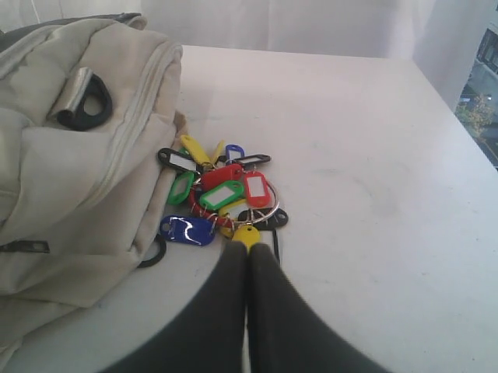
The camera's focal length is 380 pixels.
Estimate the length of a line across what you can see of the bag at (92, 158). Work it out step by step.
Physical size ≈ 21.1 cm
Opposite edges: (92, 19), (92, 304)
Size in pixels = 304 − 19 = 285 px
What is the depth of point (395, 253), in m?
0.33
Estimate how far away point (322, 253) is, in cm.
32.5
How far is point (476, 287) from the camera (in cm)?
30.4
